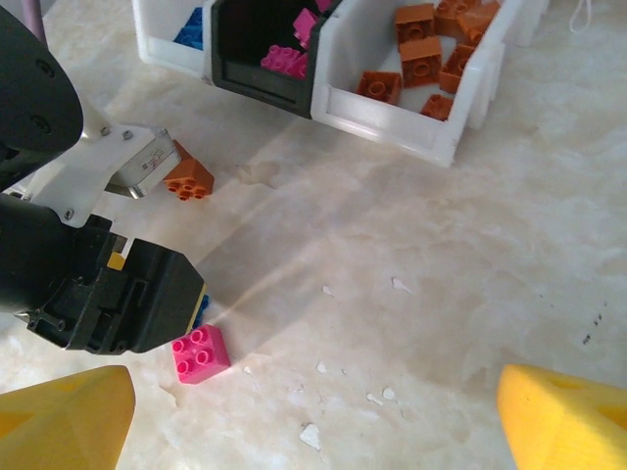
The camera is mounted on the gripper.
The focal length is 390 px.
Which of these is closer to the viewer: the pink lego @ 202,353 or the orange lego @ 189,179?
[1] the orange lego
[2] the pink lego
2
Camera distance of the point at 43,163?
[1] 130 millimeters
[2] 62 millimeters
1
Which sits closer to the camera, the point at 450,72 or the point at 608,203, in this frame?
[1] the point at 608,203
[2] the point at 450,72
1
